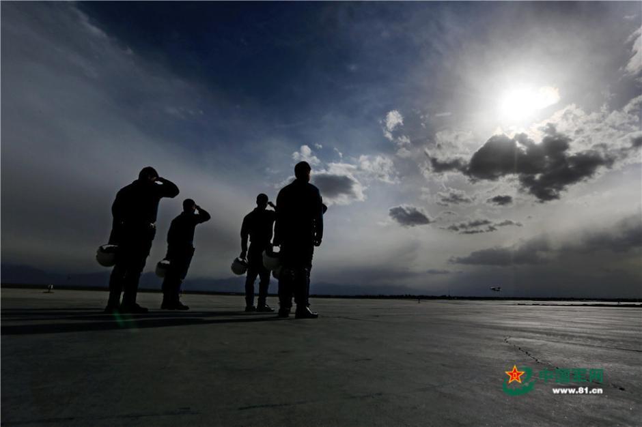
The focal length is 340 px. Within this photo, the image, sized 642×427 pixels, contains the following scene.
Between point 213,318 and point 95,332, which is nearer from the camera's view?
point 95,332

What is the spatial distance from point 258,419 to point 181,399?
29 centimetres

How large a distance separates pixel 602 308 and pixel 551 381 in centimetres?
1544

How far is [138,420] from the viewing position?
34.8 inches

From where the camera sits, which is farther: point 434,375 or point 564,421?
point 434,375

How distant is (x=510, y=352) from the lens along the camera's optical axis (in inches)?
77.4

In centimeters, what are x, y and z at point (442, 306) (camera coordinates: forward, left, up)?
(1003, -362, -279)

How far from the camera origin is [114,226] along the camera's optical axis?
4.26 metres

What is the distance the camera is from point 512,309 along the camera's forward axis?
9578mm

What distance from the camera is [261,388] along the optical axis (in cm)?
116

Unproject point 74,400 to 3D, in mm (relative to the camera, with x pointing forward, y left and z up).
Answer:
(978, 718, -546)

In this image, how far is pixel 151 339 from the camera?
200 centimetres

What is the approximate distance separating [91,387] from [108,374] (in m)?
0.17

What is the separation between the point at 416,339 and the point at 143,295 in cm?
1576

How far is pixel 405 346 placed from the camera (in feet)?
6.76

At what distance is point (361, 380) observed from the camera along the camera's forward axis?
1.30 metres

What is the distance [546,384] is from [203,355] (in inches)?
58.7

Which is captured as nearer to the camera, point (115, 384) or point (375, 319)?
point (115, 384)

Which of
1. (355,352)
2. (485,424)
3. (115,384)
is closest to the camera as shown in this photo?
(485,424)

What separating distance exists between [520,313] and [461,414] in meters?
7.21

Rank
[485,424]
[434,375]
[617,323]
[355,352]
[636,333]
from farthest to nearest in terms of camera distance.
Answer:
[617,323] > [636,333] > [355,352] > [434,375] > [485,424]

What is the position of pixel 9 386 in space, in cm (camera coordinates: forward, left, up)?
(107, 99, -55)

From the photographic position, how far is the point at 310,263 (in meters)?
4.32
